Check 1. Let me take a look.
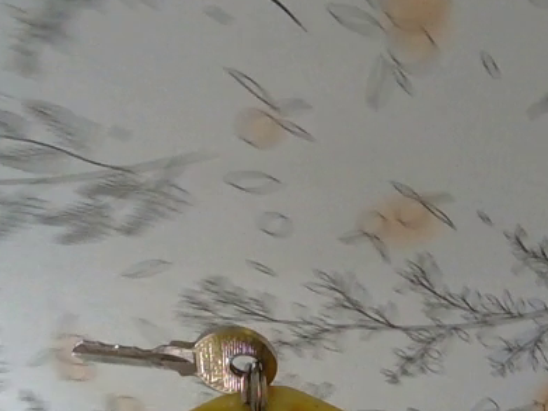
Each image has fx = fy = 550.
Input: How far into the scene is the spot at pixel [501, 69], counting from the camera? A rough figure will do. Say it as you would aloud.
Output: twelve centimetres
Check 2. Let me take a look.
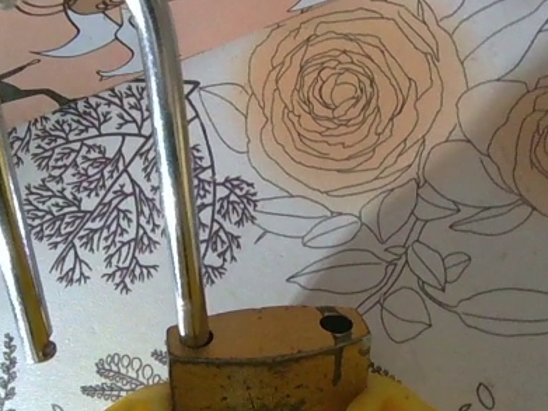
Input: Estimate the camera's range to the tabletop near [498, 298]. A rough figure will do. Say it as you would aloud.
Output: ten centimetres
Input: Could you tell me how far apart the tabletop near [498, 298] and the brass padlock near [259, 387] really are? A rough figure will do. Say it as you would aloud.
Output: five centimetres
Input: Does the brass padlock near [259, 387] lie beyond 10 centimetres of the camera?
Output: no
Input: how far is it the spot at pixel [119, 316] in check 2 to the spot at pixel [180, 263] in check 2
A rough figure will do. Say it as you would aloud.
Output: three centimetres
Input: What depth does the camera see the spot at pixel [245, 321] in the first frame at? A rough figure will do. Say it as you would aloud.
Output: fourteen centimetres
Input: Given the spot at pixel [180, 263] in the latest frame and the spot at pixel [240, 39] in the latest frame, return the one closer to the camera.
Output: the spot at pixel [180, 263] in the latest frame
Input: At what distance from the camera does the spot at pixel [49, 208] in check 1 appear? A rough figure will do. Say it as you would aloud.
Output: thirteen centimetres
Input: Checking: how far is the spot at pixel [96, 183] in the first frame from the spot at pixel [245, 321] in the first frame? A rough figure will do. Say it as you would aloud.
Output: five centimetres
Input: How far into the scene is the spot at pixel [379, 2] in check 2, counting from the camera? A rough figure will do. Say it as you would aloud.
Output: ten centimetres
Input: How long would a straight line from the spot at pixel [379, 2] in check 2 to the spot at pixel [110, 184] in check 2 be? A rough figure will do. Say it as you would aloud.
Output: six centimetres
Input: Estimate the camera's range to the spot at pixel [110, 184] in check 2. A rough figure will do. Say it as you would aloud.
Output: eleven centimetres
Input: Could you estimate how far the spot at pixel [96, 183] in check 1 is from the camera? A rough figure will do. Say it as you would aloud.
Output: thirteen centimetres
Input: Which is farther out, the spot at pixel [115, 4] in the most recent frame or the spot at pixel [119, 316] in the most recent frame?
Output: the spot at pixel [119, 316] in the most recent frame
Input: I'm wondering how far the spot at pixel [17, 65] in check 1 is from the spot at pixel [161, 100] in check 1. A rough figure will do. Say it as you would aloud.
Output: three centimetres
